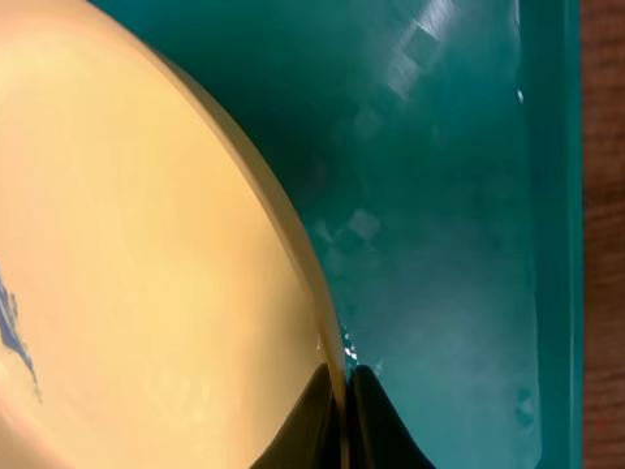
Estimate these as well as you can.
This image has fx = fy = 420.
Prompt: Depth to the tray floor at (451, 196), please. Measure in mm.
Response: 182 millimetres.

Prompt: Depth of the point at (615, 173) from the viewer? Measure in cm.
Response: 16.0 centimetres.

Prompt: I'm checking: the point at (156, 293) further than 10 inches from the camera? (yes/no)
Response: No.

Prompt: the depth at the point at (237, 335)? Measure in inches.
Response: 4.8 inches.

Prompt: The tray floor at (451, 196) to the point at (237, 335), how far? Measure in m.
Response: 0.111 metres.

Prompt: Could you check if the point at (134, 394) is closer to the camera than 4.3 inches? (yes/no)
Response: No.

